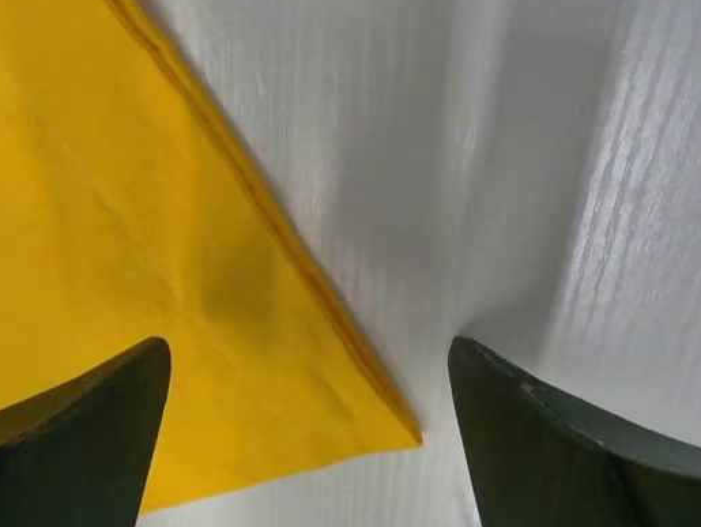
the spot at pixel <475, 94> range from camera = 11.6 cm
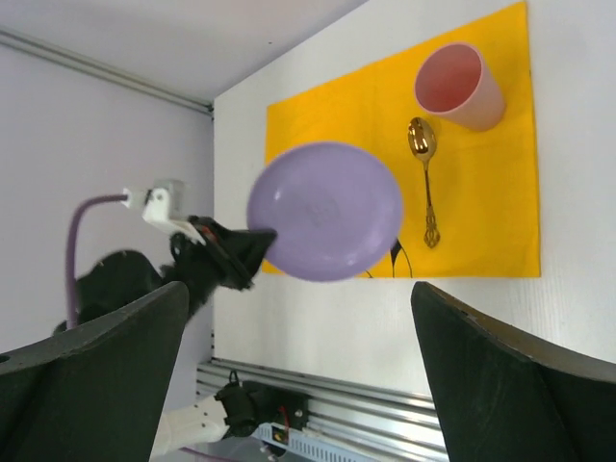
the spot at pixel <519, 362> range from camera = 7.5 cm
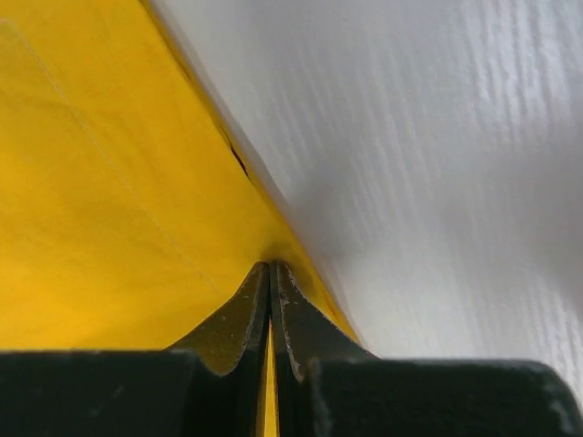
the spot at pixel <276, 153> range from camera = 12.4 cm
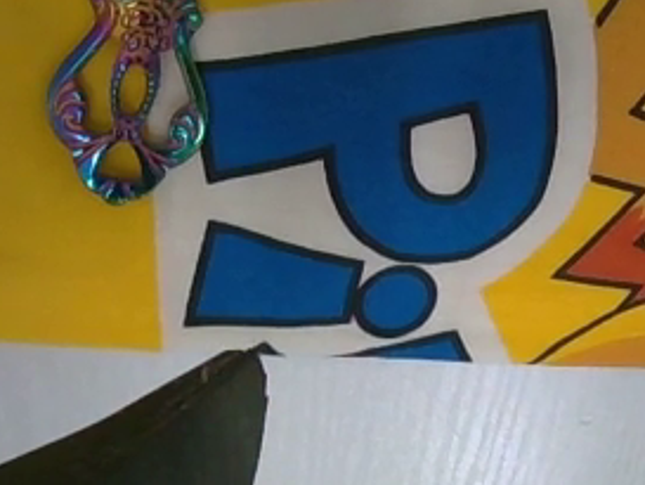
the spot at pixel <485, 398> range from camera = 21.2 cm
